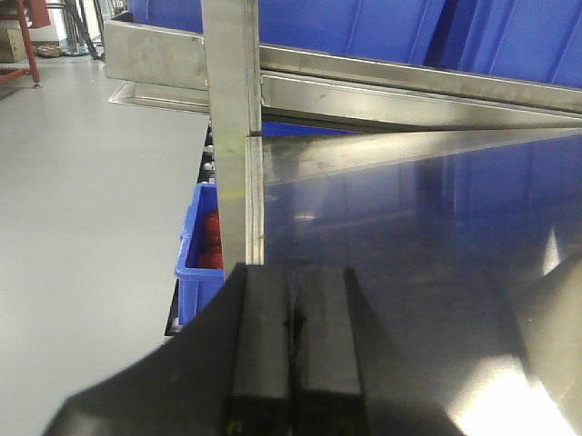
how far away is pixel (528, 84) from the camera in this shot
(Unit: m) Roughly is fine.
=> The depth is 0.60 m.
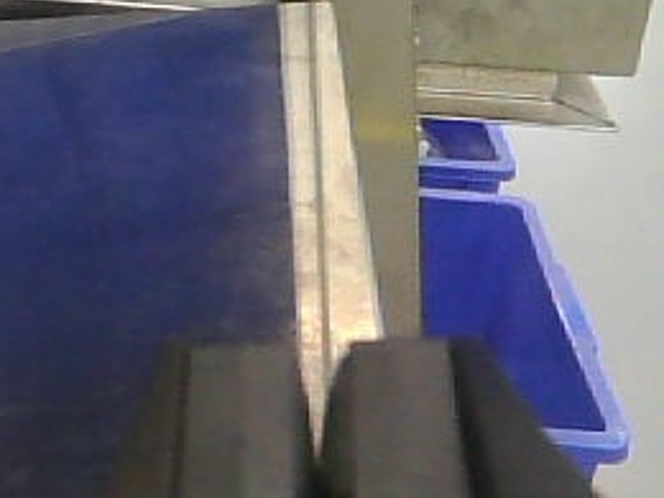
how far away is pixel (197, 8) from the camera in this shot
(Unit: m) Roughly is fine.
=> The depth is 0.62 m.
